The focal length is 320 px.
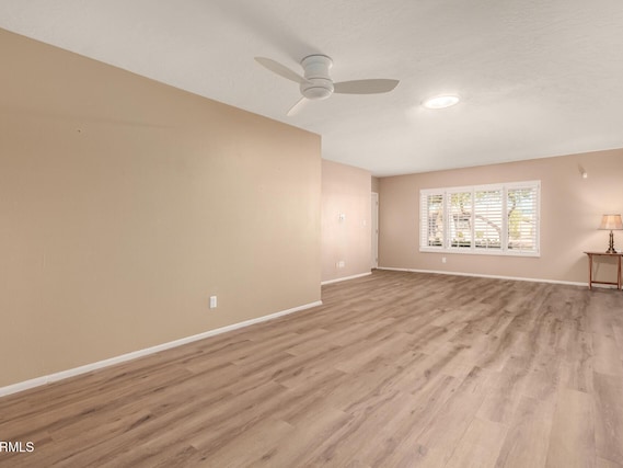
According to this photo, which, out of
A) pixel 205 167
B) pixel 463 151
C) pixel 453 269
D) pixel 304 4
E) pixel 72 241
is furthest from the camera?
pixel 453 269

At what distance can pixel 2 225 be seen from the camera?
2284 mm

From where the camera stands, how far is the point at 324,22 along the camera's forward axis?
2242 mm

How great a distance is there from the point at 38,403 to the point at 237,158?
2.80 meters

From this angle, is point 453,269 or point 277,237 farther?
point 453,269

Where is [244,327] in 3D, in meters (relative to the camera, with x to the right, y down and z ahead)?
(-0.81, 1.12, 3.84)

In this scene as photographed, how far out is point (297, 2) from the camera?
2047 mm

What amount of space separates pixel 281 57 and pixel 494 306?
4437 millimetres

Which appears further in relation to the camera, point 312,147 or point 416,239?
point 416,239

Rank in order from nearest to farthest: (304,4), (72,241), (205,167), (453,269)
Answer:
(304,4) → (72,241) → (205,167) → (453,269)

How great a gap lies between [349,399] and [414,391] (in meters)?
0.49

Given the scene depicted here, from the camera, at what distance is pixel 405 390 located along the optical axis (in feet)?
7.66

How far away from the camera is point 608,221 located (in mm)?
5716

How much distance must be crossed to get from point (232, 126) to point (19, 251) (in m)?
2.33

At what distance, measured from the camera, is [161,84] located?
3132 millimetres

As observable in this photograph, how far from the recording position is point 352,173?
7.54 m

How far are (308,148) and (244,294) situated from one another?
90.9 inches

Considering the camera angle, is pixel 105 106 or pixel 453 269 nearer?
pixel 105 106

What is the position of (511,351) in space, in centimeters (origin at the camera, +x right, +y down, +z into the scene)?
(190, 111, 308)

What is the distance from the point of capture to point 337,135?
5.01m

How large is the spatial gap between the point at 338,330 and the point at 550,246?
217 inches

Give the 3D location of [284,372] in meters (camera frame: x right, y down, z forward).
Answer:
(-0.23, 1.14, 2.65)

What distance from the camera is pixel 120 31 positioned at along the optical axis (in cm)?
234
